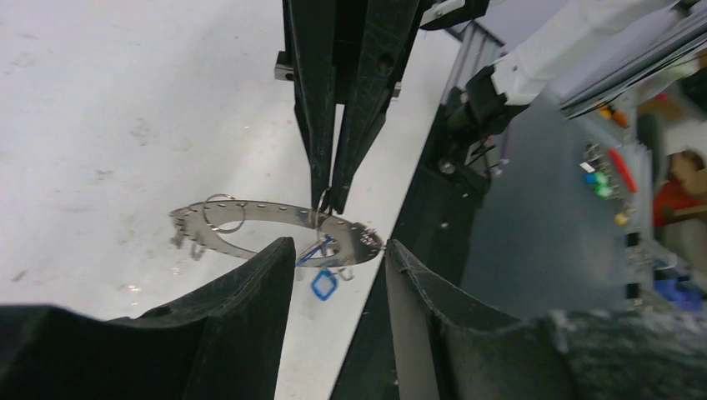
**How far apart sideways are the gripper tips and the blue tag at (325, 282), and in what direction?**
left by 0.030 metres

**Please tell me the depth of the blue tag at (325, 282) as seen from the camera.**
0.469 metres

